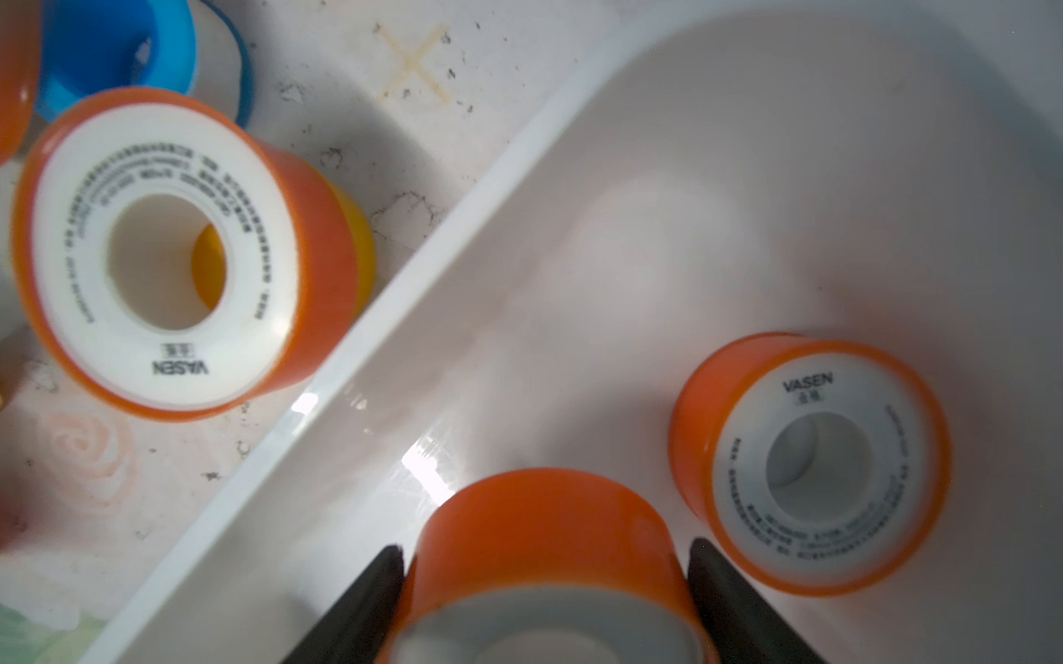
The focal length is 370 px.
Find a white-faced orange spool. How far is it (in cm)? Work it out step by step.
Position in the image: (145, 176)
Edges: (102, 398), (250, 137)
Size in the image = √((250 - 102)² + (398 - 137)²) = 300 px
True size ≈ 7.3 cm
Depth = focal length · true size / size in the image = 370 · 7.3 / 300 = 9.0 cm
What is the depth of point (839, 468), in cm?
11.7
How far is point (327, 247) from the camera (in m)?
0.099
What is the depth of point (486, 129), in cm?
12.8
